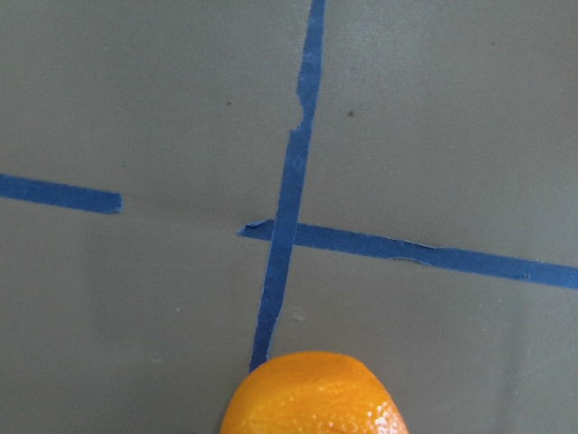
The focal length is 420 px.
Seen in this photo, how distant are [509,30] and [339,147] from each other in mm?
98

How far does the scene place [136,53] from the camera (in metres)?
0.185

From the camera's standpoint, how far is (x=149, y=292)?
0.602ft

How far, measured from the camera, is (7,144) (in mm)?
182

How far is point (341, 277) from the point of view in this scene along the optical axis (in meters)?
0.187

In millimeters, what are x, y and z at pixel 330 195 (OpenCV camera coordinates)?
(19, -9, 188)

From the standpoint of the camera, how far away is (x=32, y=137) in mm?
182

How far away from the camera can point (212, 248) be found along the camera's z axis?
0.607 feet

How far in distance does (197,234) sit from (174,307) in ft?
0.111

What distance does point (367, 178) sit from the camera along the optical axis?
189 millimetres

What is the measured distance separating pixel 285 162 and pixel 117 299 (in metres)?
0.096

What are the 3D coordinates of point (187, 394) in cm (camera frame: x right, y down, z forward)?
(-4.5, 7.9, 18.4)

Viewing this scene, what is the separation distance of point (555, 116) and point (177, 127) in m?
0.174

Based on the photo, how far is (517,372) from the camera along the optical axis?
0.191m

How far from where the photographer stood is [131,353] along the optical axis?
0.183 m

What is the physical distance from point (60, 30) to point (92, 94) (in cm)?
3.2

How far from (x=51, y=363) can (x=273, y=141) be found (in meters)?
0.138

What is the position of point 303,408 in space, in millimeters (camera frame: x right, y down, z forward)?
(5, 65, 140)
